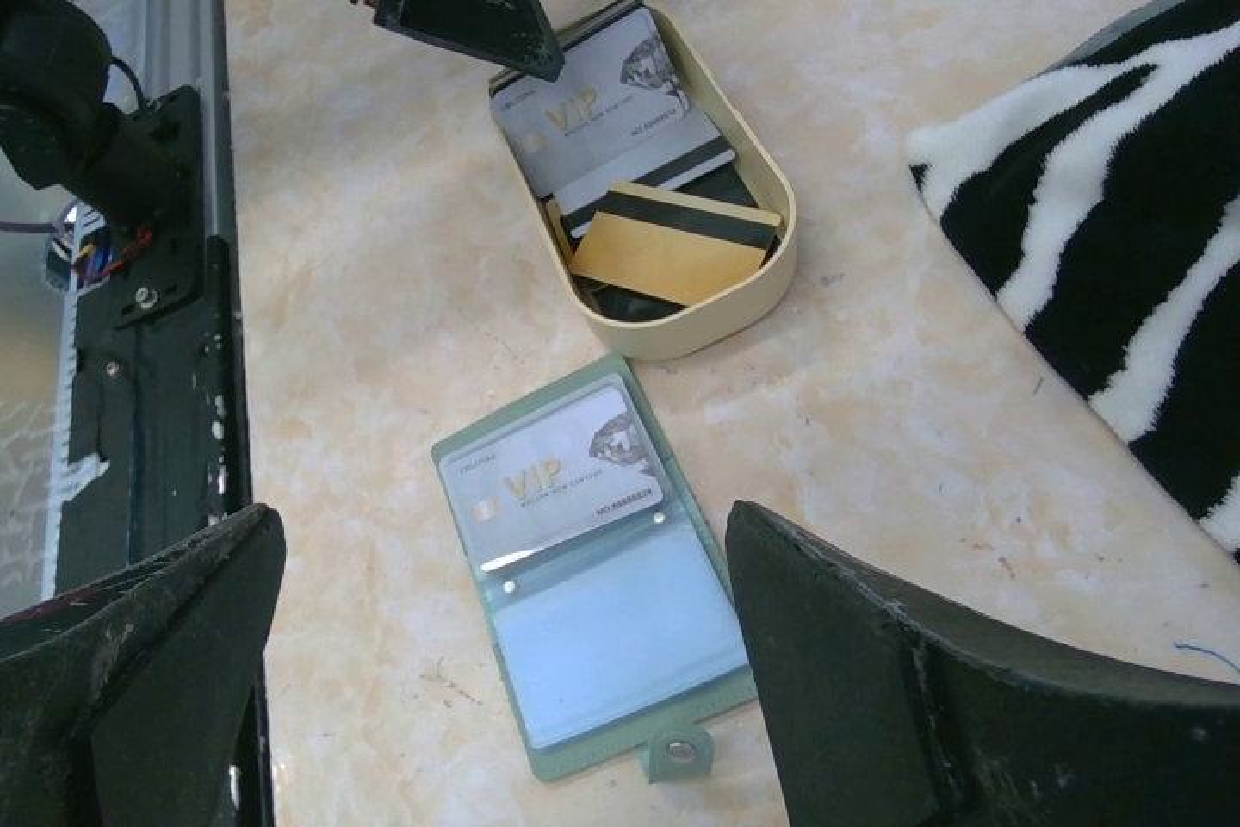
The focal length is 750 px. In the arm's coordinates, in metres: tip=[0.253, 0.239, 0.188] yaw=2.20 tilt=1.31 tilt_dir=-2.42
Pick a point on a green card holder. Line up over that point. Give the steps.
Green card holder: pixel (658, 731)
Where the gripper would land: (647, 635)
Gap right in the image: about 0.001 m
Gap up in the image: about -0.036 m
Image right, in the arm's axes = (cos(yaw), sin(yaw)) = (cos(2.20), sin(2.20)) = (-0.589, 0.808)
Image up, in the arm's axes = (-sin(yaw), cos(yaw)) = (-0.808, -0.589)
Move = gap right * image right + gap up * image up = 0.001 * (-0.589, 0.808) + (-0.036) * (-0.808, -0.589) = (0.028, 0.022) m
Target = tip + move = (0.253, 0.239) + (0.028, 0.022) = (0.281, 0.261) m
Length of the move = sqrt(0.028^2 + 0.022^2) = 0.036 m
Lined up already (within 0.02 m)? 0.036 >= 0.02, so no
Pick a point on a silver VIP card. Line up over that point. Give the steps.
Silver VIP card: pixel (557, 474)
Where the gripper would land: (647, 635)
Gap right in the image: about -0.034 m
Gap up in the image: about 0.069 m
Image right, in the arm's axes = (cos(yaw), sin(yaw)) = (cos(2.20), sin(2.20)) = (-0.589, 0.808)
Image up, in the arm's axes = (-sin(yaw), cos(yaw)) = (-0.808, -0.589)
Move = gap right * image right + gap up * image up = -0.034 * (-0.589, 0.808) + 0.069 * (-0.808, -0.589) = (-0.036, -0.068) m
Target = tip + move = (0.253, 0.239) + (-0.036, -0.068) = (0.217, 0.171) m
Length of the move = sqrt((-0.036)^2 + (-0.068)^2) = 0.077 m
Lined up already (within 0.02 m)? 0.077 >= 0.02, so no
